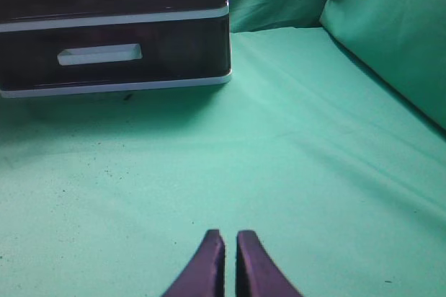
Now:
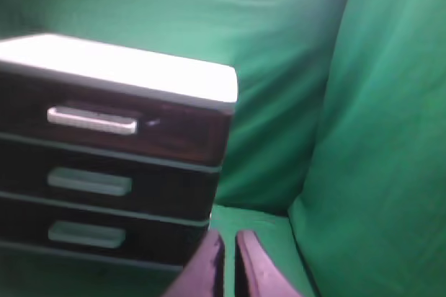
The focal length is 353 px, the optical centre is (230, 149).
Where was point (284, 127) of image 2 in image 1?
out of view
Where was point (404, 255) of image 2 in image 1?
out of view
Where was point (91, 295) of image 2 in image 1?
[123, 111]
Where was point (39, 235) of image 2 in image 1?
[51, 67]
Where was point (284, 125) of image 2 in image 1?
out of view
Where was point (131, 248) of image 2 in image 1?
[150, 59]
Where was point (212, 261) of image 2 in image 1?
on the gripper
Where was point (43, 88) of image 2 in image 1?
out of view
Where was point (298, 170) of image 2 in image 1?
out of view
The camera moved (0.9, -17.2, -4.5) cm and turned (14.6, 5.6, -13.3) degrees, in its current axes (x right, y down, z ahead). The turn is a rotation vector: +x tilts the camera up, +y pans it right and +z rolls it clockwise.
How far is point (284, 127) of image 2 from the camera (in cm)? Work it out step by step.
Same point in image 1: out of view, so can't triangulate
Depth: about 74.7 cm
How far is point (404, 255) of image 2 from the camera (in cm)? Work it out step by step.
Same point in image 1: out of view, so can't triangulate
Depth: about 42.9 cm
